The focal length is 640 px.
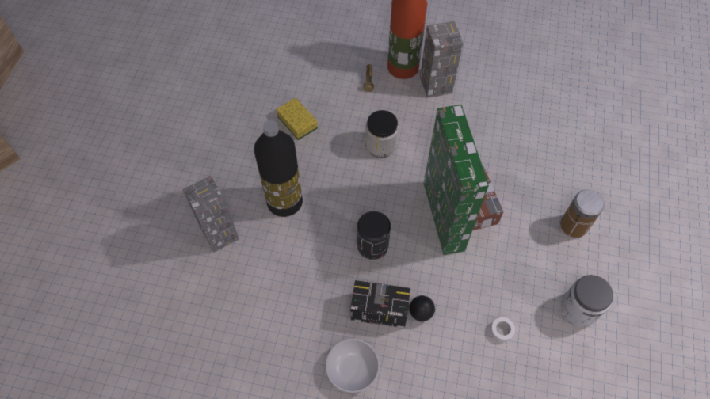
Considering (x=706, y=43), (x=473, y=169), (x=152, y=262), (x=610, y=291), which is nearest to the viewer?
(x=473, y=169)

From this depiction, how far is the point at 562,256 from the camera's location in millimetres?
1495

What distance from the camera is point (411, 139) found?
5.434 ft

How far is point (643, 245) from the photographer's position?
1511mm

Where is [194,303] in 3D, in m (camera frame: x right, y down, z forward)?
(-0.360, 0.234, 1.438)

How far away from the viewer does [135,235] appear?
1520 mm

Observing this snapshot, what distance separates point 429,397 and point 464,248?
348mm

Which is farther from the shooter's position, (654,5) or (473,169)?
(654,5)

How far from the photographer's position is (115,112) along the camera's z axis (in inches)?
66.86

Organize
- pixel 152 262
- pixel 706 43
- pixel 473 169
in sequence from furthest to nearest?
pixel 706 43 → pixel 152 262 → pixel 473 169

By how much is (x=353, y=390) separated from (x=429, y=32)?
2.831ft

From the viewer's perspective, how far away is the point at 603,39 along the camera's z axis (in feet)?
5.989

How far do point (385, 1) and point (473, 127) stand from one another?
1.668 feet

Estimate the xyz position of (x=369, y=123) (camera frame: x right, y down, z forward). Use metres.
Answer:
(0.036, -0.185, 1.555)

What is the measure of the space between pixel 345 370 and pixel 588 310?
526mm

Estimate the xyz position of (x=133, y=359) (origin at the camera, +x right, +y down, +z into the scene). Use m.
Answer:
(-0.475, 0.343, 1.376)

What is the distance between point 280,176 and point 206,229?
20.0 cm

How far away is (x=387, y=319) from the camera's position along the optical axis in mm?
1376

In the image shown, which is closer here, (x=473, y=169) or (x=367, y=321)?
(x=473, y=169)

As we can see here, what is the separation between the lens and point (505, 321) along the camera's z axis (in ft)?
4.592

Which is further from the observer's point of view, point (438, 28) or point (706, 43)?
point (706, 43)

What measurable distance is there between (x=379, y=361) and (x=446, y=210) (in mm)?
351

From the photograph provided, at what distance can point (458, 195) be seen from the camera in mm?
1272
